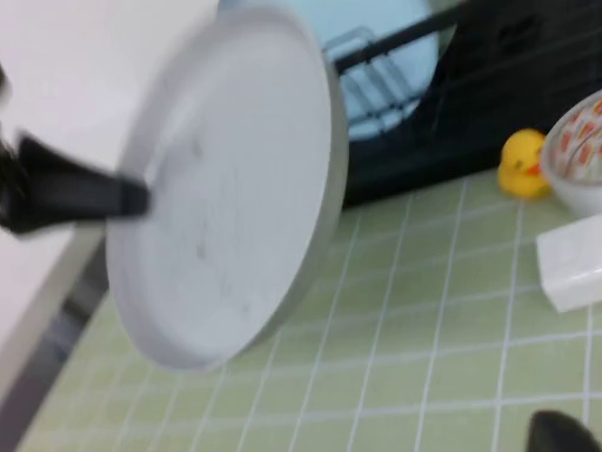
[request] What's the grasp width for the yellow duck in centimetres? Tell me briefly.
[reply] The breadth of the yellow duck is about 2.7 cm.
[request] What length does the yellow duck have in centimetres? Tell me briefly.
[reply] The estimated length of the yellow duck is 4.4 cm.
[request] What is the distance between the rack at (555, 78) and the plate at (226, 197), measured point to point in centimetres? Answer in a sentence.
[reply] The 3D distance between the rack and the plate comes to 25.2 cm.
